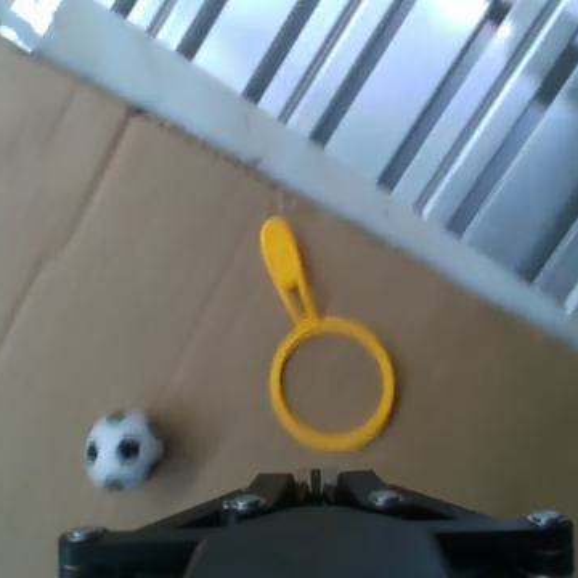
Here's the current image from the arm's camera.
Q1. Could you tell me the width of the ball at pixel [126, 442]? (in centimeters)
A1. approx. 3.5 centimeters

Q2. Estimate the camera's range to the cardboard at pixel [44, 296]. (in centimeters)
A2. approx. 36.8 centimeters

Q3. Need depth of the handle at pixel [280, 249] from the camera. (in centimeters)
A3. approx. 34.8 centimeters

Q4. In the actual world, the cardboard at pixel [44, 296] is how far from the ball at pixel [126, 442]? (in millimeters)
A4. approx. 91 millimeters

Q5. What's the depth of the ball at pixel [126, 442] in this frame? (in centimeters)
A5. approx. 33.1 centimeters

